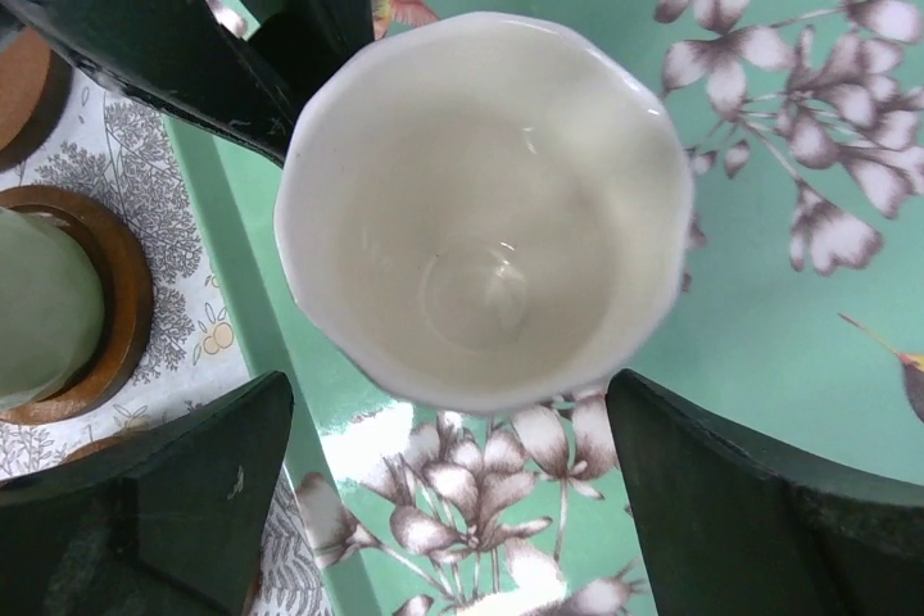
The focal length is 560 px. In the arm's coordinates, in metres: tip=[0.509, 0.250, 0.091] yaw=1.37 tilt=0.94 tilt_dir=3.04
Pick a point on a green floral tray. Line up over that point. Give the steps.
Green floral tray: pixel (821, 90)
Going straight down, the gripper lands at: (448, 382)
Gap right in the image: about 0.134 m
Gap up in the image: about 0.106 m
Image right, in the arm's axes = (cos(yaw), sin(yaw)) = (cos(1.37), sin(1.37)) = (0.199, 0.980)
Image up, in the arm's axes = (-sin(yaw), cos(yaw)) = (-0.980, 0.199)
Move = gap right * image right + gap up * image up = 0.134 * (0.199, 0.980) + 0.106 * (-0.980, 0.199) = (-0.077, 0.152) m
Target = tip + move = (0.509, 0.250) + (-0.077, 0.152) = (0.432, 0.402) m
Length of the move = sqrt((-0.077)^2 + 0.152^2) = 0.170 m
Lined up already (within 0.02 m)? 0.170 >= 0.02, so no
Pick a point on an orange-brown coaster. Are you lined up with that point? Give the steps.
Orange-brown coaster: pixel (73, 212)
Going straight down, the gripper lands at: (448, 382)
Gap right in the image: about -0.183 m
Gap up in the image: about 0.070 m
Image right, in the arm's axes = (cos(yaw), sin(yaw)) = (cos(1.37), sin(1.37)) = (0.199, 0.980)
Image up, in the arm's axes = (-sin(yaw), cos(yaw)) = (-0.980, 0.199)
Move = gap right * image right + gap up * image up = -0.183 * (0.199, 0.980) + 0.070 * (-0.980, 0.199) = (-0.105, -0.165) m
Target = tip + move = (0.509, 0.250) + (-0.105, -0.165) = (0.404, 0.085) m
Length of the move = sqrt((-0.105)^2 + (-0.165)^2) = 0.196 m
Lined up (within 0.02 m)? 0.196 >= 0.02, so no
